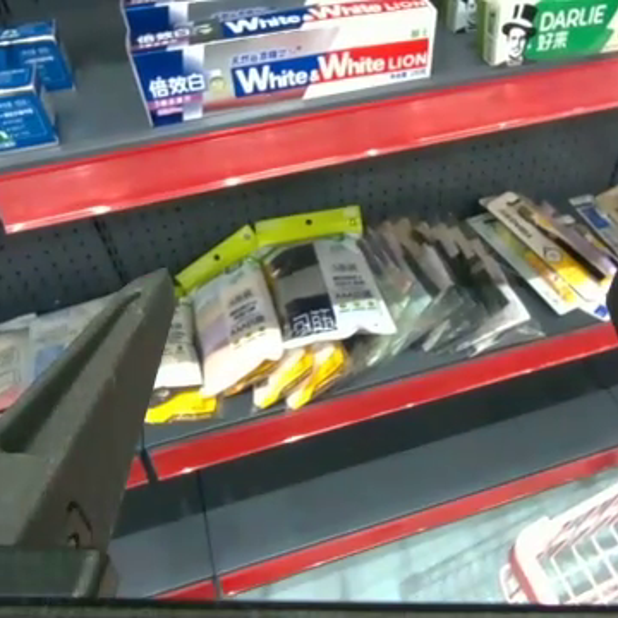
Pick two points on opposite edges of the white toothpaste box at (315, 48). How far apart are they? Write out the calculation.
Real size ~ 22.1 cm
Opposite edges: (140, 81), (434, 27)
Apparent size = sqrt((434 - 140)**2 + (81 - 27)**2) = 299 px
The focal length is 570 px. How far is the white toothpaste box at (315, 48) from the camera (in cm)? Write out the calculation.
Depth = focal length * real size / apparent size = 570 * 22.1 / 299 = 42.1 cm
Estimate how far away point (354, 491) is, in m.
1.052
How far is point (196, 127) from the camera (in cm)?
42.3
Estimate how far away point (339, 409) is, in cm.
74.2
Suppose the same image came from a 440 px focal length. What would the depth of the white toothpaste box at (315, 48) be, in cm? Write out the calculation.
Depth = focal length * real size / apparent size = 440 * 22.1 / 299 = 32.5 cm
